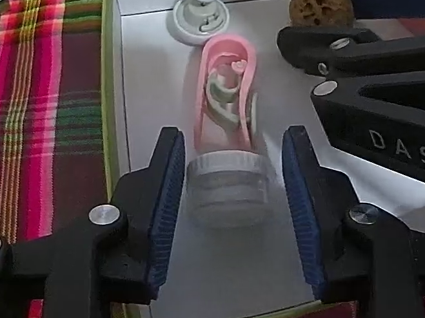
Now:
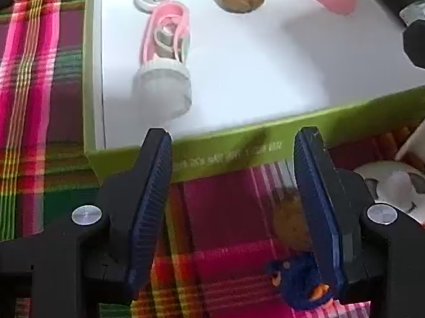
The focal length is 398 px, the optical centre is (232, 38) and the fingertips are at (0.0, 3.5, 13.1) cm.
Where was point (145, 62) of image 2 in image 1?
[199, 140]
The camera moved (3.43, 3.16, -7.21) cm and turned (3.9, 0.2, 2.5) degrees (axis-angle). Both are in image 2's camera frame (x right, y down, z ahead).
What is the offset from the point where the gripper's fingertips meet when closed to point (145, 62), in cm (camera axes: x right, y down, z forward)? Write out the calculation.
Same point in image 1: (199, 140)
Lens distortion: small
Without the rotation = (199, 140) rotated by (-3.9, -0.2, -2.5) degrees = (202, 171)
Disparity in y = 171 - 62 = 109 px
Pixels from centre = 171 - 38 = 133 px
Depth = (focal length * move down - pixels from centre * move ahead) / disparity = (398 * 3.16 - 133 * (-7.21)) / 109 = (1257.68 - (-958.93)) / 109 = 2216.61 / 109 = 20.3 cm
Right of the camera = (x - centre x) * depth / focal length = (145 - 232) * 20.3 / 398 = -4.4 cm
Down from the camera = (y - centre y) * depth / focal length = (62 - 38) * 20.3 / 398 = 1.2 cm
From the fingertips = (right, down, depth) - fingertips = (-4.4, 1.2, 20.3) - (0.0, 3.5, 13.1) = (-4.4, -2.3, 7.2) cm
Between the fingers? no
